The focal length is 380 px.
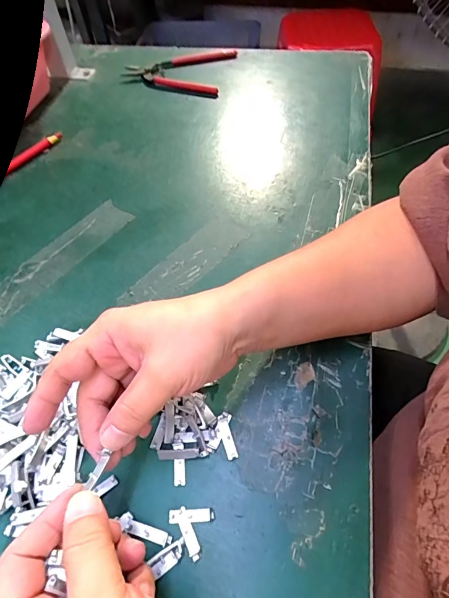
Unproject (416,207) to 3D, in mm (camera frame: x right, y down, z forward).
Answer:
(136, -65, 267)

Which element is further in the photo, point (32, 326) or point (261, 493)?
point (32, 326)

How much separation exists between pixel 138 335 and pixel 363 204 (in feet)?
0.923

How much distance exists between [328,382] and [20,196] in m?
0.380

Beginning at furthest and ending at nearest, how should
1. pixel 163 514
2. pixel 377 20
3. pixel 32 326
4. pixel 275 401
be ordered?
pixel 377 20, pixel 32 326, pixel 275 401, pixel 163 514

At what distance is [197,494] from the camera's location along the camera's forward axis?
9.67 inches

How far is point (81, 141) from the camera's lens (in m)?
0.468

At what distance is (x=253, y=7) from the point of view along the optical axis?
1.634 m

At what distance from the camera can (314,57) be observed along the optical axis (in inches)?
21.20

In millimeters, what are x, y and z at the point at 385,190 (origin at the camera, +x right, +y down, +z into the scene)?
(584, -394, 1371)

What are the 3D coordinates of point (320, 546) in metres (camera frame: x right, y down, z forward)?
(0.057, 0.148, 0.226)

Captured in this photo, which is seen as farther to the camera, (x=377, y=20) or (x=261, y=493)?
(x=377, y=20)

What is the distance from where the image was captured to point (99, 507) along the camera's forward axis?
18.6 centimetres

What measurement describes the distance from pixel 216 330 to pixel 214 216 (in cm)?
19.7

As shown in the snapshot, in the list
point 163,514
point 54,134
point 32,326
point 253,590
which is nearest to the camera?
point 253,590

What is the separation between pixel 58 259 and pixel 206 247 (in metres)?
0.143

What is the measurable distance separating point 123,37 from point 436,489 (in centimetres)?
197.4

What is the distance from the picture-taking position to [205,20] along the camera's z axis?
1718 mm

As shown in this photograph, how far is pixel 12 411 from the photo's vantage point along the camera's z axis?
272 mm

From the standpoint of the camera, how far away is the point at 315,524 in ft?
0.763

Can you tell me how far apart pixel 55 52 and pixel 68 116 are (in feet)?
0.382

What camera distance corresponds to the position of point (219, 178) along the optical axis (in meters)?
0.415

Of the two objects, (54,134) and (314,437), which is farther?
(54,134)
